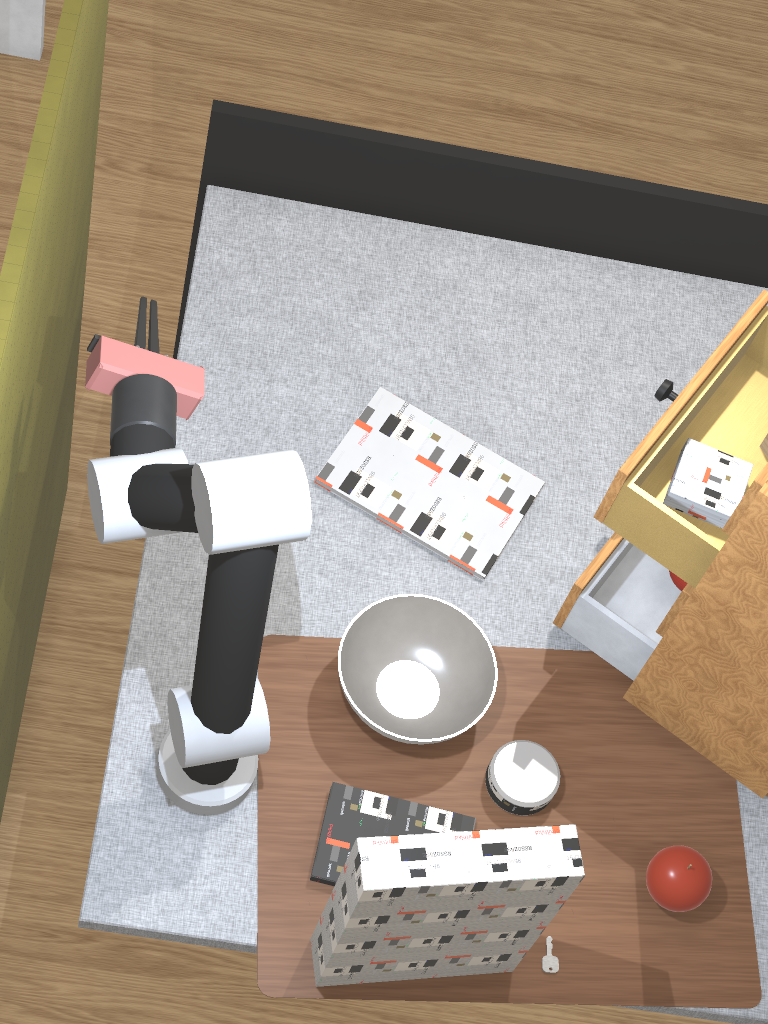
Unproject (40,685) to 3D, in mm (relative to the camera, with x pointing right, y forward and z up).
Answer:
(-567, 3420, -287)

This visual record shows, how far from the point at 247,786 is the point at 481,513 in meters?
0.494

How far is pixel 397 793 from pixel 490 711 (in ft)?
0.532

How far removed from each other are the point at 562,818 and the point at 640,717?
174 millimetres

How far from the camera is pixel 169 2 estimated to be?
4199 millimetres

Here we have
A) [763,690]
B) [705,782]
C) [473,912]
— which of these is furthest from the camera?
[705,782]

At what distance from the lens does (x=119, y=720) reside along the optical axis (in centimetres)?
242.1

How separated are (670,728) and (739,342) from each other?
1.584 feet

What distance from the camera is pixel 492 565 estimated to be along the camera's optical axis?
8.566 feet

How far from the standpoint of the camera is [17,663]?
3018 millimetres

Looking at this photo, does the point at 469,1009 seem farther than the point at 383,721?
Yes

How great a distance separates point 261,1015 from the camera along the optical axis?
10.544 feet

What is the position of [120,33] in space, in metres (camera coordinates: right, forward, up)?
(-0.526, 4.137, 0.956)

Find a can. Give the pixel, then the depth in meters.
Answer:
(522, 777), 2.435 meters

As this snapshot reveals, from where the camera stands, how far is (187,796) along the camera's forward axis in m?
2.353

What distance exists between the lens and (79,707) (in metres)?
3.413

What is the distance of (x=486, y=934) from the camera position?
7.252 ft

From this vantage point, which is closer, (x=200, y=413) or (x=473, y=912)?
(x=473, y=912)
